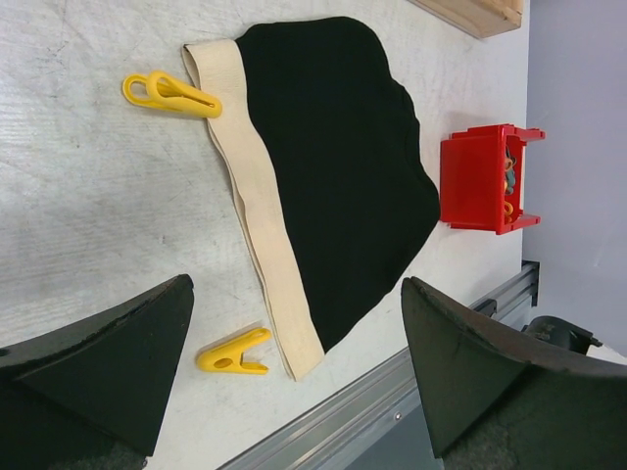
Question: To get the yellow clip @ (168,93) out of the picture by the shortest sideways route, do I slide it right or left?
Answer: left

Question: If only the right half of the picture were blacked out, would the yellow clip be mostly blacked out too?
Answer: no

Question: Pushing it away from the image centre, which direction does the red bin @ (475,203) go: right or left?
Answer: right

